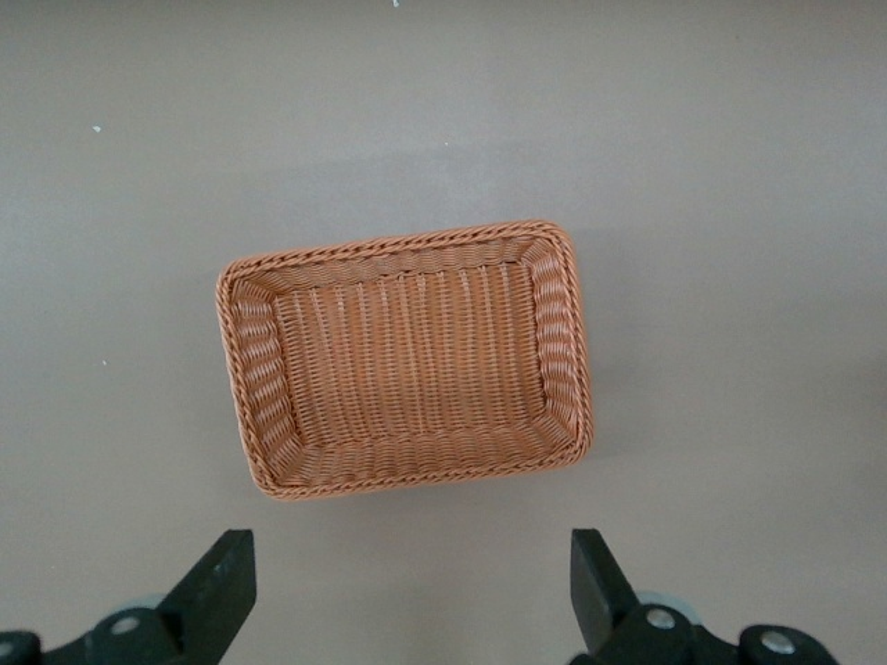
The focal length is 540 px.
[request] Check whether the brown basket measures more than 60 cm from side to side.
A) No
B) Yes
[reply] A) No
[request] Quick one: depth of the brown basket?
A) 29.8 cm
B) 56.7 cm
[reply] B) 56.7 cm
